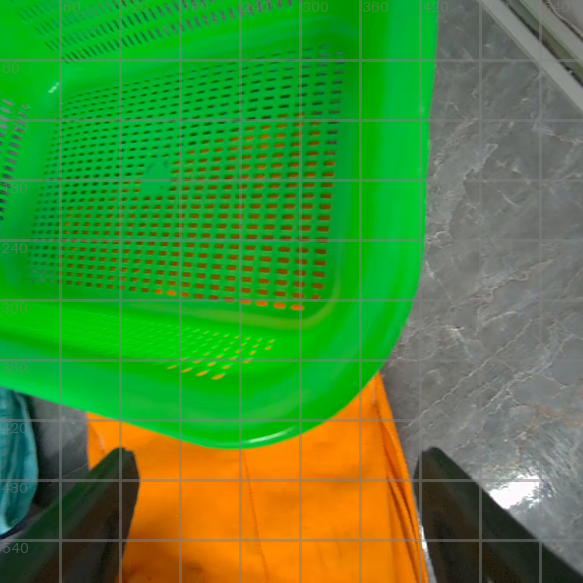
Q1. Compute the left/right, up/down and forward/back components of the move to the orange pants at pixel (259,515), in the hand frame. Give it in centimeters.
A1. Left: 0.8 centimetres; down: 13.1 centimetres; forward: 6.5 centimetres

